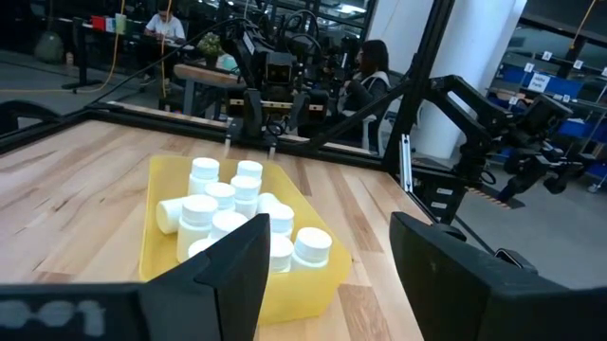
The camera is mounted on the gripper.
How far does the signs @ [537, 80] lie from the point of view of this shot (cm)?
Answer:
366.8 cm.
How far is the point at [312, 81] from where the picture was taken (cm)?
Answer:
I'd estimate 59.3 cm.
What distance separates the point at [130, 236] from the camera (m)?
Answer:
0.358 m.
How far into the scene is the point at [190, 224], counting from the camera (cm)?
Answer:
Estimated at 31.7 cm.
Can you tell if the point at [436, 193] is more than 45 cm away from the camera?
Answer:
Yep
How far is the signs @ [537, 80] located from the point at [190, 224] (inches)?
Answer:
About 180.9 in.
